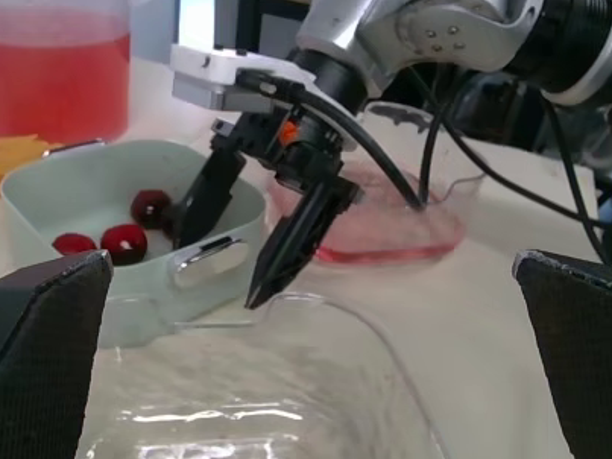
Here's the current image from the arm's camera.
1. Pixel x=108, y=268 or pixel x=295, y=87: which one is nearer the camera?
pixel x=108, y=268
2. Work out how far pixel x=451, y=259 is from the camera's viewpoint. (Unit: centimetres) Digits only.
48.0
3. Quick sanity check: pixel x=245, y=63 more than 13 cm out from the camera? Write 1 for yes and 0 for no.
1
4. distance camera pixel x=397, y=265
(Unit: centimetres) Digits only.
46.0
